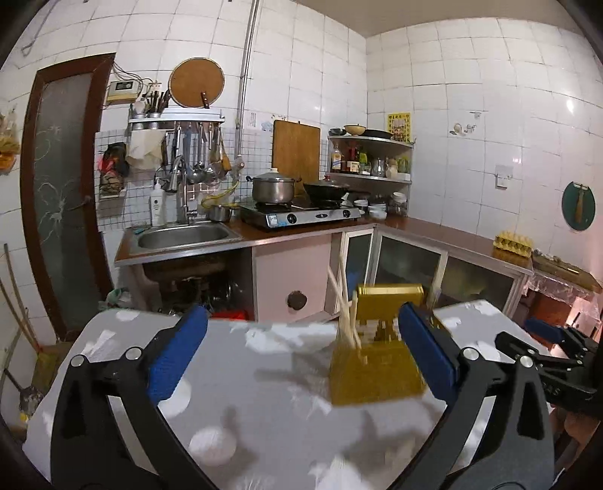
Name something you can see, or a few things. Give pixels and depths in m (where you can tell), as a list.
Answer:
- yellow slotted utensil holder [377, 358]: 0.247 m
- sink [185, 238]: 1.008 m
- dark door [60, 181]
- gas stove [302, 217]: 1.247 m
- egg tray [514, 243]

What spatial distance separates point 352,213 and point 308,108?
94.1 cm

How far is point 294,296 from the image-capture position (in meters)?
1.34

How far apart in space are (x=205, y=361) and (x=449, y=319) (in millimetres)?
544

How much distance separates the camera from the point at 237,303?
1300mm

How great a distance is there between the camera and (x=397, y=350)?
0.24 m

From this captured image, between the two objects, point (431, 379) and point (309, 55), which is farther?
point (309, 55)

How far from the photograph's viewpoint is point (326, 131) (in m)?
1.83

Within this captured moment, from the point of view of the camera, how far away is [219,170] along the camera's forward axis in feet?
4.37

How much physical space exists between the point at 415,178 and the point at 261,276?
153.9cm

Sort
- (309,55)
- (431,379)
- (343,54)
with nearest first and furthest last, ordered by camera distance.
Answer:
(431,379), (309,55), (343,54)

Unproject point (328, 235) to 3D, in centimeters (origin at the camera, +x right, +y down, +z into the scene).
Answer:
(15.8, -2.6, 138.3)

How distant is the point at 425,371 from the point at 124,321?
536 millimetres

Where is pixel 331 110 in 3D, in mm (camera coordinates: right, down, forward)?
(262, -1130, 1805)

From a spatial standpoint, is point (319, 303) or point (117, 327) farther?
point (319, 303)

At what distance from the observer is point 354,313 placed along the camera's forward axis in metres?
0.31

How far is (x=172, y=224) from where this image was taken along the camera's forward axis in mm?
1210

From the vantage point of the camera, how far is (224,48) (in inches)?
44.14
